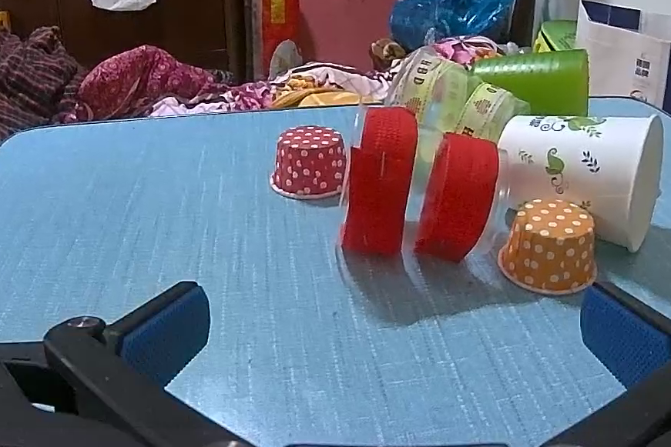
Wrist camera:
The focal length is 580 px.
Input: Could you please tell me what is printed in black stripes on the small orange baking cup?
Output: The small orange baking cup has white polka dots, not black stripes.
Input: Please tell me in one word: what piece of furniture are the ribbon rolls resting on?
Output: Table
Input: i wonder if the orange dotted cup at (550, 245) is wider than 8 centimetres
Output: No.
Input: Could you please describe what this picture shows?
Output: A gripper is reaching over a blue tabletop that holds rolls of ribbon, small polka-dot baking cups and a few larger cups lying on their sides, with piles of cloth in the background.
